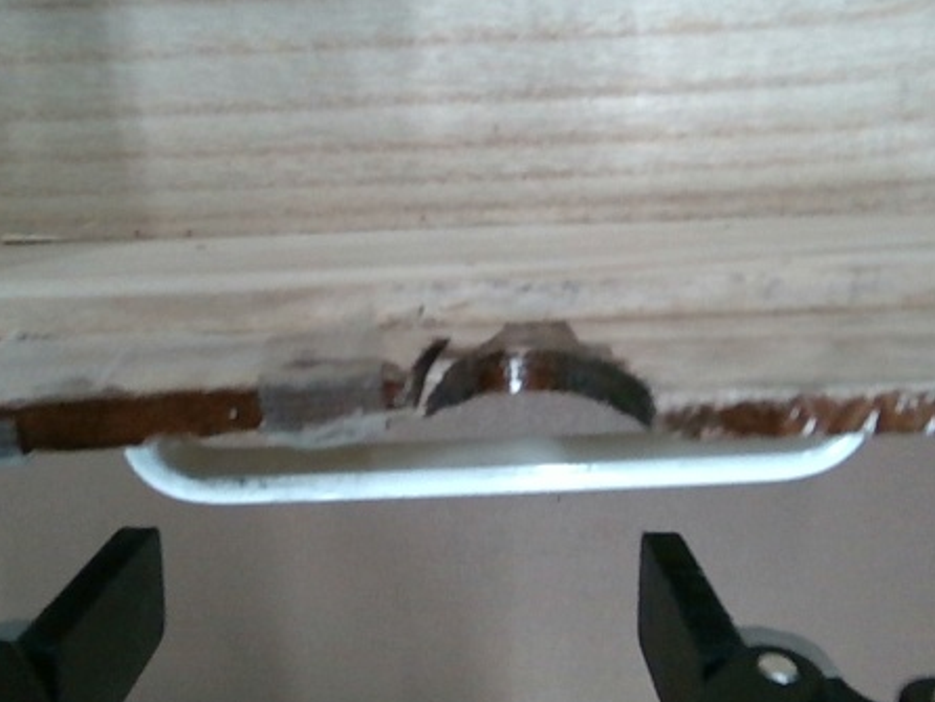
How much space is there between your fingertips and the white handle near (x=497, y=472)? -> It's 3.0 centimetres.
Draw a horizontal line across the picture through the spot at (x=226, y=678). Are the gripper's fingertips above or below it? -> The gripper's fingertips appear above the spot at (x=226, y=678) in the picture.
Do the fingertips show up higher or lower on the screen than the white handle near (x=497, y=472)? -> In the photo, the fingertips appear lower than the white handle near (x=497, y=472).
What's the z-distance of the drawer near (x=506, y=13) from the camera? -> 17.9 centimetres or so.
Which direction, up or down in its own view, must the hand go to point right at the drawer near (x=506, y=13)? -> Shift up.
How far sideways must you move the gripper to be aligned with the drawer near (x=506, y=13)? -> From here, 2.2 centimetres to the right.
